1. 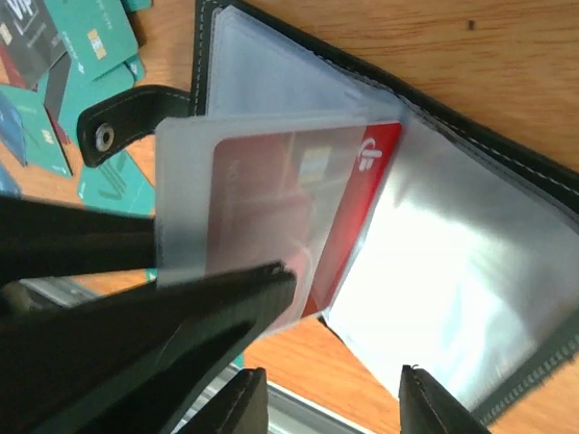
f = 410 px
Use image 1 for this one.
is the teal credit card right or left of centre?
left
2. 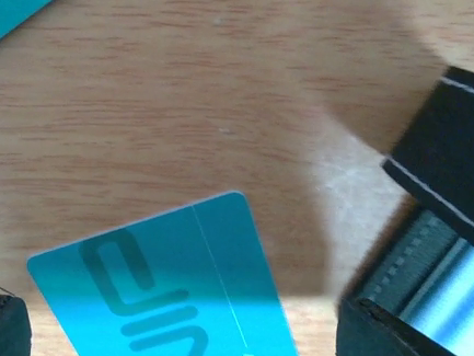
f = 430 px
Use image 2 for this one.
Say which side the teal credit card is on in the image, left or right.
left
